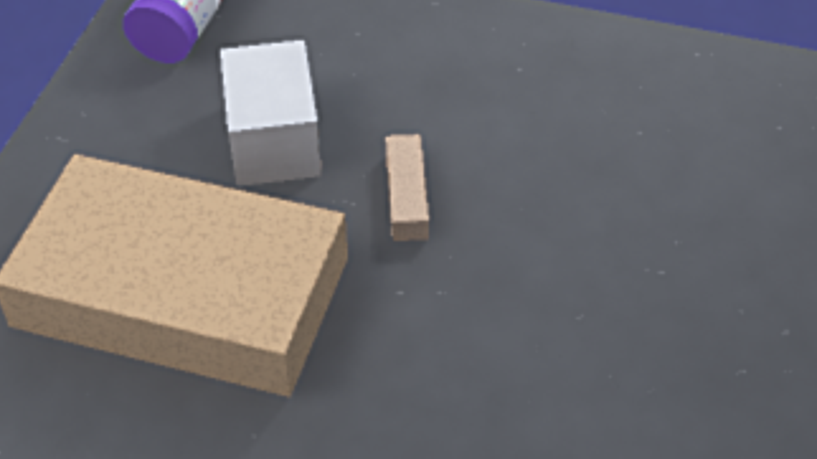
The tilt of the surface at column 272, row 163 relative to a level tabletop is 90 degrees.
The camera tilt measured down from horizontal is 50 degrees.
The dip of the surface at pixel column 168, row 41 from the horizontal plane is 90 degrees.
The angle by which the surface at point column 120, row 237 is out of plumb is 90 degrees.
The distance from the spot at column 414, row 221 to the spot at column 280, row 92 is 12.6 centimeters.
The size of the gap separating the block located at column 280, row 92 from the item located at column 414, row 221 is 4.5 centimeters.
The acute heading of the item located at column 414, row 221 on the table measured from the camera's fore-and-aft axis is 3 degrees.
